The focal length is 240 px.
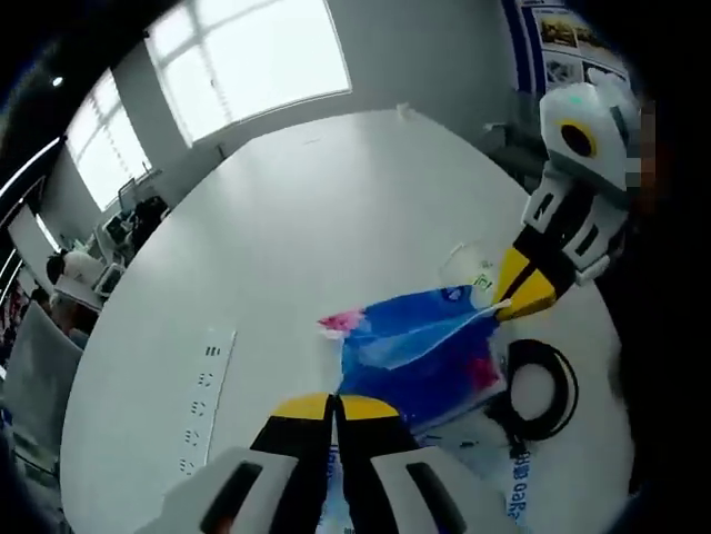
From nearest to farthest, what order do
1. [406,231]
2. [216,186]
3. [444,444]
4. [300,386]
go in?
[444,444]
[300,386]
[406,231]
[216,186]

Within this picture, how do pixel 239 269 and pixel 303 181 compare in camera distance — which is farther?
pixel 303 181

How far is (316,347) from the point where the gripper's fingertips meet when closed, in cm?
9.8

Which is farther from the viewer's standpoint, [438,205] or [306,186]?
[306,186]

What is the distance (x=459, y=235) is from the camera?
0.292 meters

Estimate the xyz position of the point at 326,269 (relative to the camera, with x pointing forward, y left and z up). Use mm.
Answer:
(279, 25, 14)

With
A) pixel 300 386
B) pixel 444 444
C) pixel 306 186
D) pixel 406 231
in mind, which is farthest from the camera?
pixel 306 186

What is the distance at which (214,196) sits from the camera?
485mm

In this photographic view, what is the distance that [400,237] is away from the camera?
0.986ft

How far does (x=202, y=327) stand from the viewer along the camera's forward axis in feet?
0.811

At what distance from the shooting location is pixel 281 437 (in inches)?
2.67

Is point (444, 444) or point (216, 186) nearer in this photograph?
point (444, 444)

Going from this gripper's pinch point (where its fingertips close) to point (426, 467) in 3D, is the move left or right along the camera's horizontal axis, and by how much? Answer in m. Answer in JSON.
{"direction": "right", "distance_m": 0.025}

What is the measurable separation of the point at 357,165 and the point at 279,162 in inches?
8.97

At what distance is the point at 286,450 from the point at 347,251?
0.826ft

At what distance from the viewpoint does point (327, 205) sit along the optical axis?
1.220 feet

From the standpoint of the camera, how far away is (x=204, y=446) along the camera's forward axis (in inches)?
6.23

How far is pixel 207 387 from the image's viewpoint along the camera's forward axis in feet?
0.654

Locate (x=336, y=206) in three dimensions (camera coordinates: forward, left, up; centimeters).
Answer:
(36.7, 1.8, 12.0)

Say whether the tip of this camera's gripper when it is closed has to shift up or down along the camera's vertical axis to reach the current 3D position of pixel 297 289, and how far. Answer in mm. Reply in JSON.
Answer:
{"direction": "up", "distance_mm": 41}

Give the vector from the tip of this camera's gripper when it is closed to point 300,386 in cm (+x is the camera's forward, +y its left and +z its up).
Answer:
(7.0, 4.0, -4.4)

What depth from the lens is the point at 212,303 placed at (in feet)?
0.885

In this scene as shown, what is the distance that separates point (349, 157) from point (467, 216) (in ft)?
1.054

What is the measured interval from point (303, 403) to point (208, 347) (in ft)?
0.637

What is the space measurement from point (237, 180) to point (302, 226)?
33.1 cm

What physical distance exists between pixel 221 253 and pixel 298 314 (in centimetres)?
18.6

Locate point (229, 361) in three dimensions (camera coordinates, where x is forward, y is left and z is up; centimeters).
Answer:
(21.8, 12.5, -8.4)
